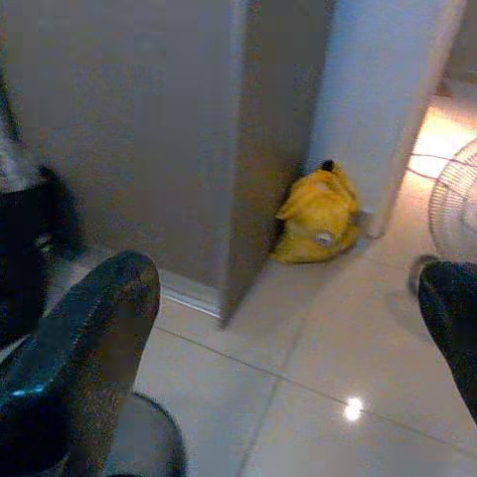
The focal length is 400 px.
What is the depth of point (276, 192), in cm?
104.8
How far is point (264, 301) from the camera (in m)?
1.05
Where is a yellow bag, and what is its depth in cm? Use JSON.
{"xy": [319, 209], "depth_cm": 107.1}
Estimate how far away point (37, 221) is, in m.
0.93
